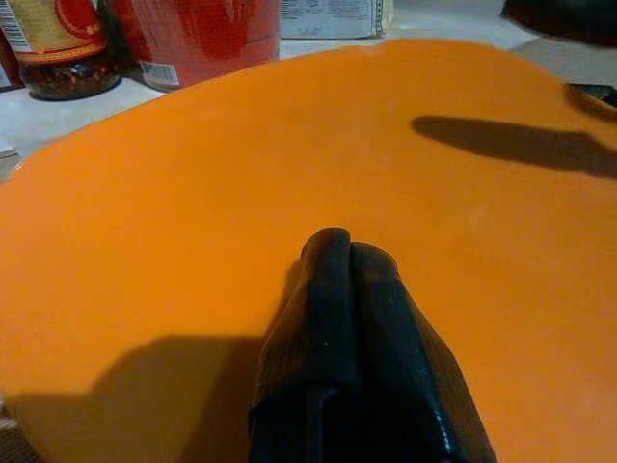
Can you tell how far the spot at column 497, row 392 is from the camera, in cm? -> 8.7 centimetres
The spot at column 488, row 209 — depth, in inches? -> 5.4 inches
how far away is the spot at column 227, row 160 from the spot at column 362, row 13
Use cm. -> 27.2 centimetres
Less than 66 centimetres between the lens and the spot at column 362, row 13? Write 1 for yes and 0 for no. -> 1
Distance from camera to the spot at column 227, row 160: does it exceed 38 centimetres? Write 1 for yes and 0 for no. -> 0
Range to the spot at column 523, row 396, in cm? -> 8.6 centimetres
